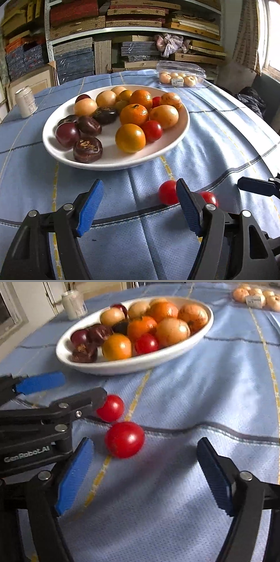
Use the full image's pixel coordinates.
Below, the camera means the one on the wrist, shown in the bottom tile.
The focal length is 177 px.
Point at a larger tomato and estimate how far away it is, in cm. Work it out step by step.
Location: (124, 443)
Endpoints: (104, 439), (144, 439)
Size in the image = 144 − 104 = 40 px
True size ≈ 3.2 cm
Depth = focal length × true size ÷ size in the image = 177 × 3.2 ÷ 40 = 14.2 cm
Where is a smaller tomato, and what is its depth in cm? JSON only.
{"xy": [111, 408], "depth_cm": 16.0}
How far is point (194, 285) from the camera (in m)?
0.473
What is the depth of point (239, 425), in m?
0.139
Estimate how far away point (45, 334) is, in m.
0.455
